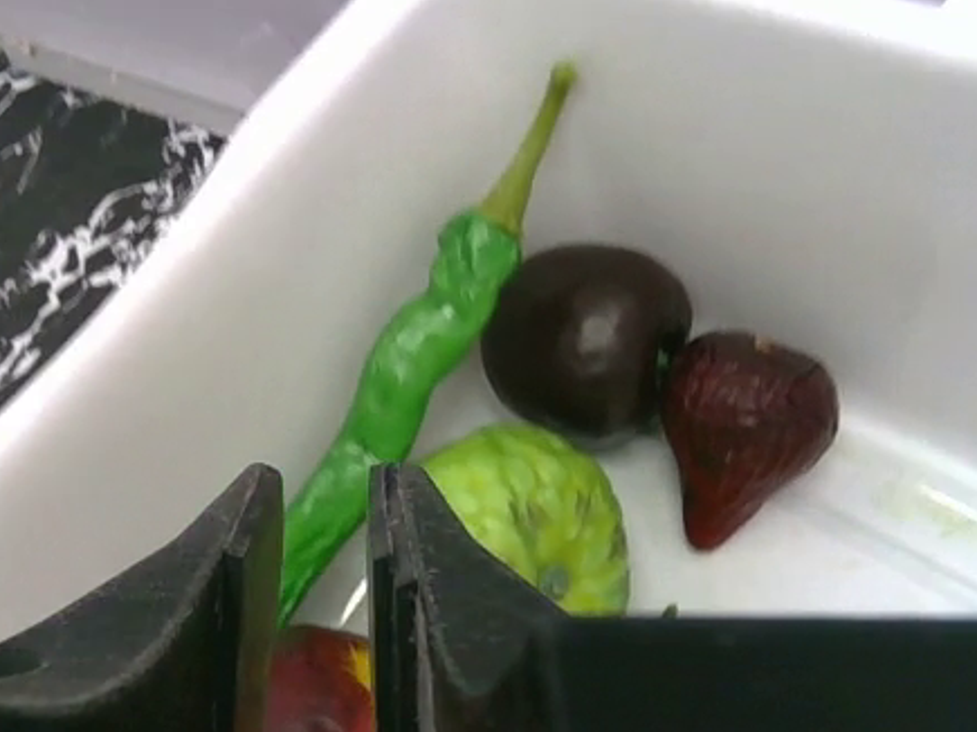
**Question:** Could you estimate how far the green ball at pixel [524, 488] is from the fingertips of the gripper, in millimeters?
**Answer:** Around 112mm, I'd say.

